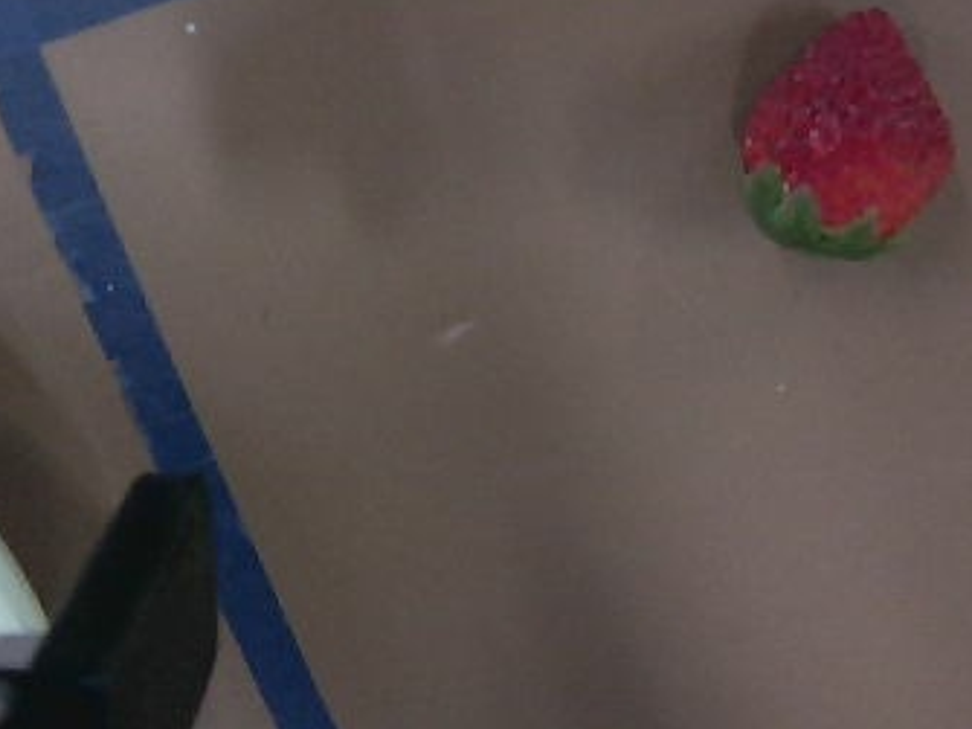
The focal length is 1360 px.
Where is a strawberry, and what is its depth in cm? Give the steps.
Pixel: (848, 143)
Edge pixels: (763, 230), (921, 72)
Size in the image = √((921 - 763)² + (230 - 72)²) = 223 px
Physical size ≈ 3.4 cm
Distance from the camera = focal length × physical size / size in the image = 1360 × 3.4 / 223 = 20.7 cm
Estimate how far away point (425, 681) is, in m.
0.249
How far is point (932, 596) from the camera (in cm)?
25.9
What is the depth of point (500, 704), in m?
0.252
